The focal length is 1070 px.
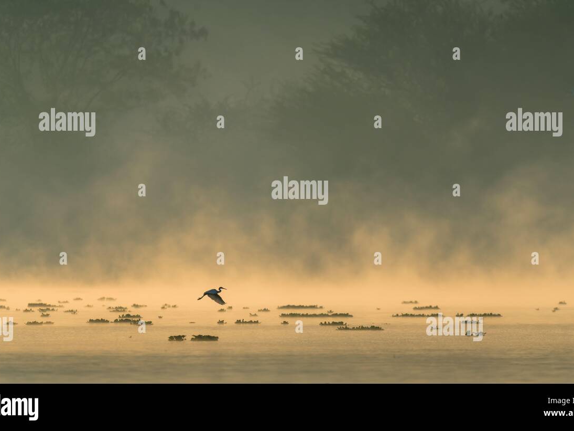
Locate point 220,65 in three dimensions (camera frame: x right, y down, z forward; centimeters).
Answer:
(-467, -1060, 7600)

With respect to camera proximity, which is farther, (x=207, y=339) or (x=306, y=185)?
(x=306, y=185)

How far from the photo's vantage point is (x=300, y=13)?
3021 inches

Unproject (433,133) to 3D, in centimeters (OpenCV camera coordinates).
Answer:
(977, -550, 7164)

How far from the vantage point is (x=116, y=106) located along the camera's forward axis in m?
72.7

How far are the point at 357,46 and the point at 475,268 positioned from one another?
717 inches

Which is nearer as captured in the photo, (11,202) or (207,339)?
(207,339)

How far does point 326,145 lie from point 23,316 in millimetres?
34886

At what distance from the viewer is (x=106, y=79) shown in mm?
72212

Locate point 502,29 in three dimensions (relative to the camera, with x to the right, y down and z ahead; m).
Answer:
(14.10, -12.11, 69.96)

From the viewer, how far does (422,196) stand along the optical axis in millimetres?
69213

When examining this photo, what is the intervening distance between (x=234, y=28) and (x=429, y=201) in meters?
20.8

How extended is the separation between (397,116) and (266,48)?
11483 mm

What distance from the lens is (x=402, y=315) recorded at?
44727 mm

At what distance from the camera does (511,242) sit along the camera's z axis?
63408 mm

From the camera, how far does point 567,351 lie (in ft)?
101

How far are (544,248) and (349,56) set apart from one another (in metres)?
19.0

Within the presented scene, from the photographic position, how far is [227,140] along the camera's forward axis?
77306 mm

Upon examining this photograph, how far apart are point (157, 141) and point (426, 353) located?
4639 centimetres

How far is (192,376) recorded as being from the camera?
25888mm
